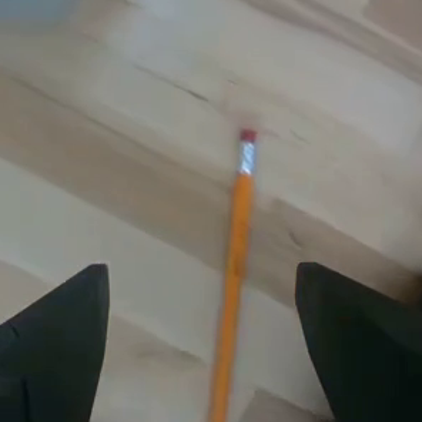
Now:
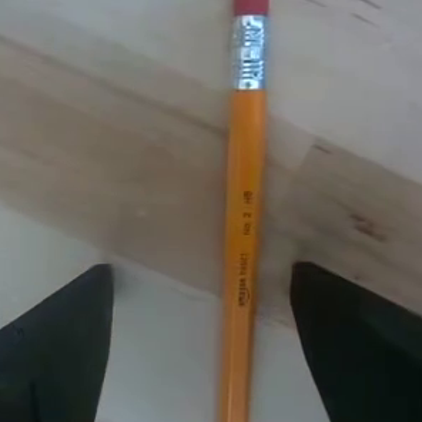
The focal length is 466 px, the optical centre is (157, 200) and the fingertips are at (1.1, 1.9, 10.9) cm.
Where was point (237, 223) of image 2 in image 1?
[236, 234]
